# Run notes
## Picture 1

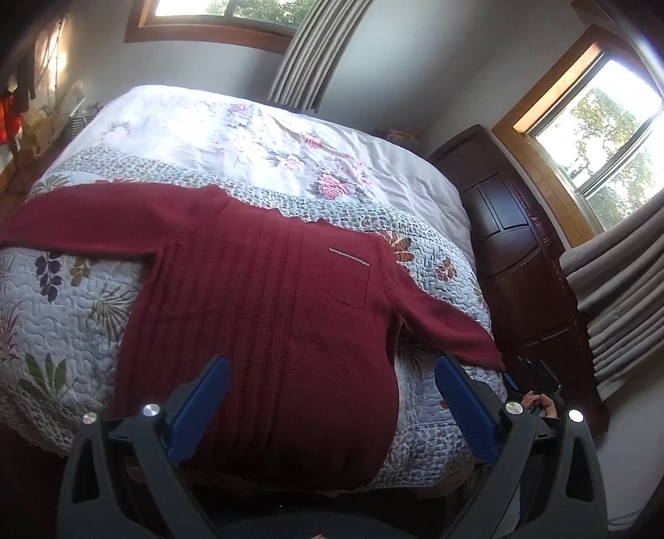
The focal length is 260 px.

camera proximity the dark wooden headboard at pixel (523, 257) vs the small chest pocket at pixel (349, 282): the small chest pocket
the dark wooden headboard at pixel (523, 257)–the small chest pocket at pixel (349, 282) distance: 38 inches
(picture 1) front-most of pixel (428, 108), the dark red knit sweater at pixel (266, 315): the dark red knit sweater at pixel (266, 315)
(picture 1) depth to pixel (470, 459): 18 inches
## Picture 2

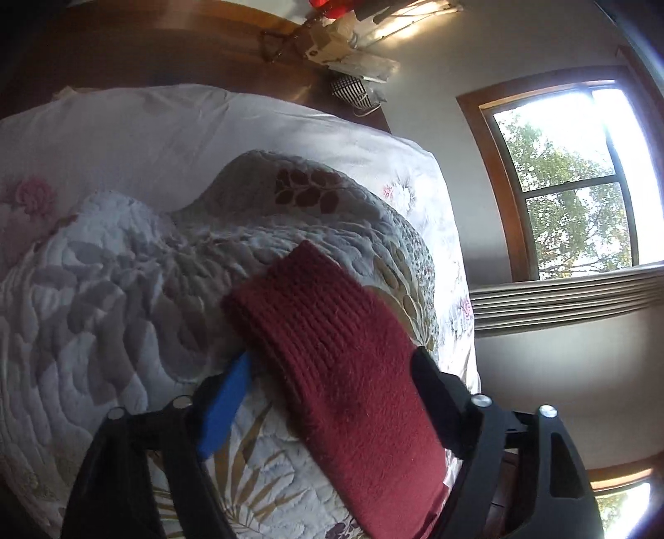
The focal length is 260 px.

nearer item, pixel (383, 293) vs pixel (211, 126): pixel (383, 293)
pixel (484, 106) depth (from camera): 51 inches
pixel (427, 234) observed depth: 35 inches
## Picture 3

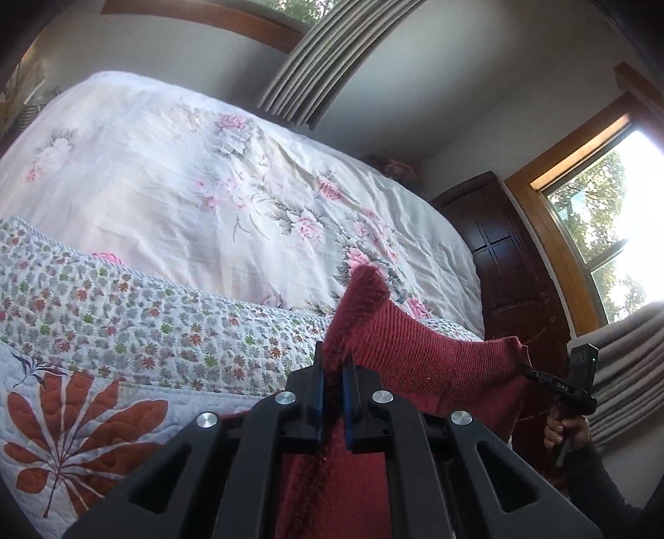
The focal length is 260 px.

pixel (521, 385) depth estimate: 12 inches
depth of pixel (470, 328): 36 inches
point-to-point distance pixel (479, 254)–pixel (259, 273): 46 inches
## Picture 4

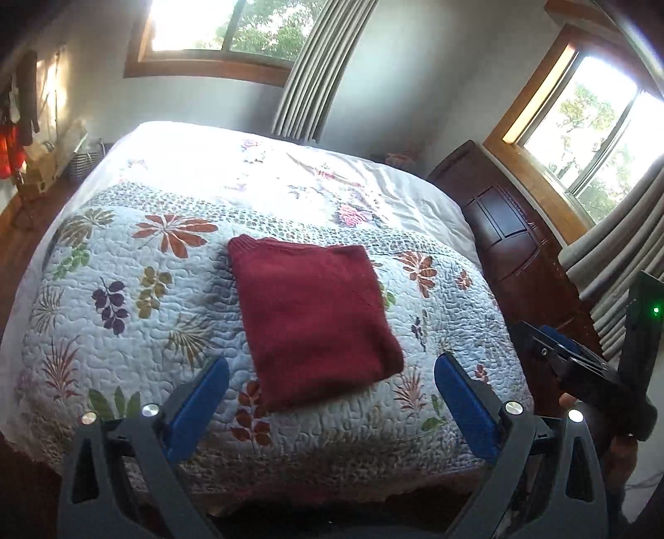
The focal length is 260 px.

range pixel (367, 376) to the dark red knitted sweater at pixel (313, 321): 4 inches
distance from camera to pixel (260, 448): 12 inches
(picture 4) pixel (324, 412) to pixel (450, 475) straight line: 18 inches
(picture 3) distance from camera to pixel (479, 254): 47 inches
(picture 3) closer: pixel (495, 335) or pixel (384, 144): pixel (495, 335)
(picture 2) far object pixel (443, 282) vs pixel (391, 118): pixel (391, 118)
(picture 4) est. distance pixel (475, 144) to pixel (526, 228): 31 inches
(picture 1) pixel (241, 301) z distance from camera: 13 inches
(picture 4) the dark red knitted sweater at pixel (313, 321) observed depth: 14 inches
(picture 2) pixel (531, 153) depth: 49 inches
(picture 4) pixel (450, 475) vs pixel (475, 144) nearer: pixel (450, 475)
